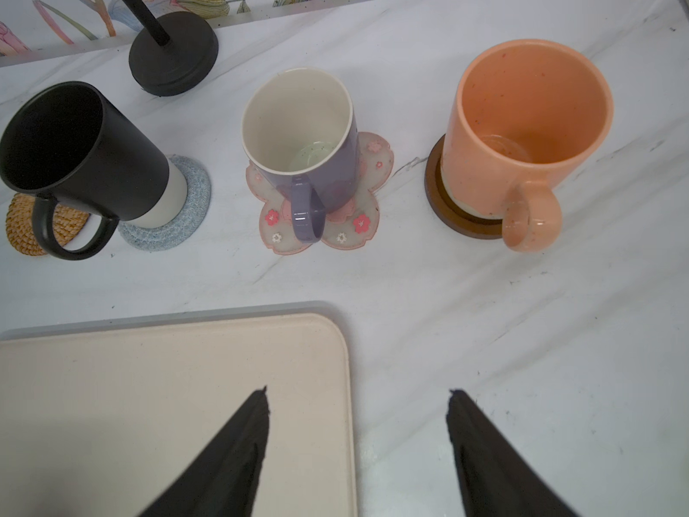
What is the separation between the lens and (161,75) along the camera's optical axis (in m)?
0.345

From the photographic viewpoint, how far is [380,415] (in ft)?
0.783

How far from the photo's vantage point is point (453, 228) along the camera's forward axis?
26.0 cm

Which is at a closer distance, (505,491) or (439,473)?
(505,491)

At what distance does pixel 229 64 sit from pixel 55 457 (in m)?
0.412

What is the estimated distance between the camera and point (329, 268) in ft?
0.897

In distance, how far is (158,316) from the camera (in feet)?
0.957

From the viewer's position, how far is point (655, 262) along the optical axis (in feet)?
0.746

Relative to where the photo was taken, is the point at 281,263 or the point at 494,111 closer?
the point at 494,111

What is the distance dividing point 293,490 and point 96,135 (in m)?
0.325

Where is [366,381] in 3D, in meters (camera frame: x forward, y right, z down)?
(0.246, 0.018, 0.096)

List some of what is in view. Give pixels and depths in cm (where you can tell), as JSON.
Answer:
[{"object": "orange cup", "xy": [527, 134], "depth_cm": 23.3}, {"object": "grey-blue coaster", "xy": [191, 201], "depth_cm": 30.8}, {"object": "pink flower coaster", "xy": [357, 224], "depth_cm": 27.6}, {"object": "dark brown coaster", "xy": [434, 192], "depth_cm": 26.2}, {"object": "purple cup", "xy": [303, 143]}]

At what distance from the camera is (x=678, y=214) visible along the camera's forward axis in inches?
9.13

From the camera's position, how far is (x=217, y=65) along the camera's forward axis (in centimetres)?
35.6

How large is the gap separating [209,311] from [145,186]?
0.118m

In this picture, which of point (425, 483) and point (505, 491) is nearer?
point (505, 491)

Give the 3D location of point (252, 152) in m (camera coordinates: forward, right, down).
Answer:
(0.215, -0.068, -0.074)

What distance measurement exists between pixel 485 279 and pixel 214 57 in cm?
39.5
